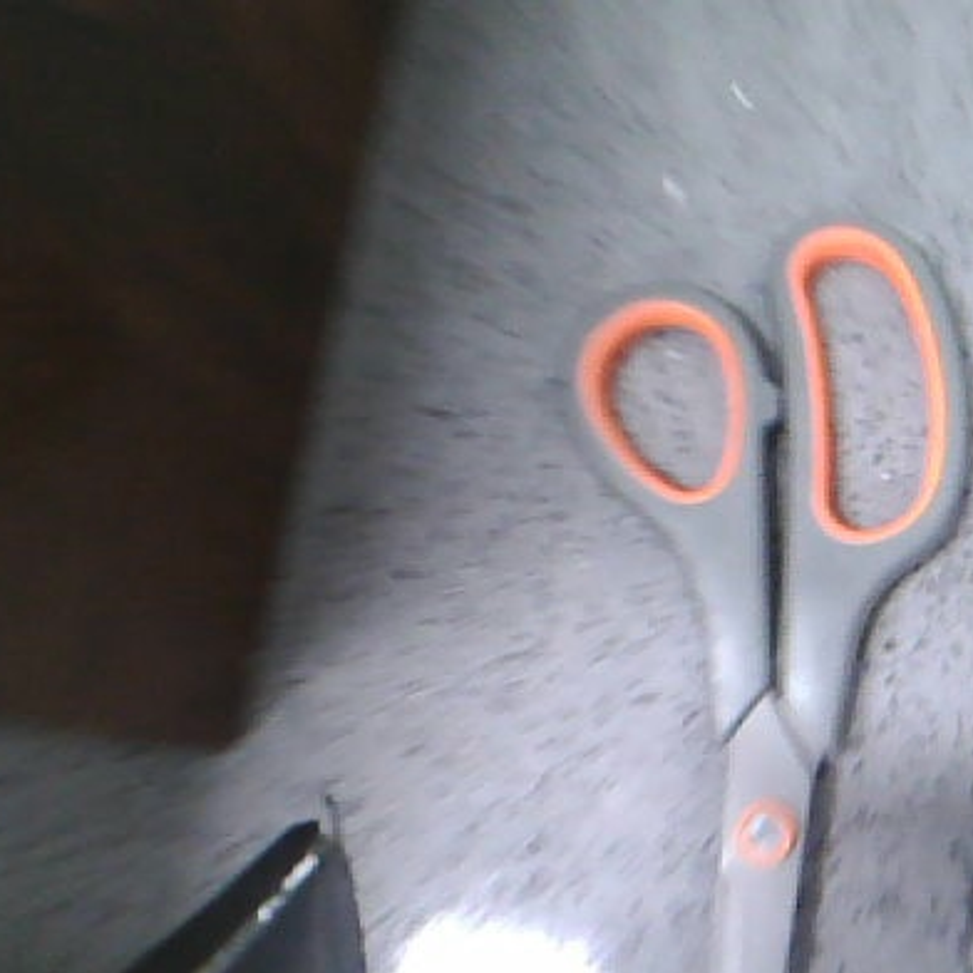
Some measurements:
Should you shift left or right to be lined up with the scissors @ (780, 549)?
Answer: Looks like right.
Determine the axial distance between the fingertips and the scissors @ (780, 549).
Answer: 12.5 cm forward.
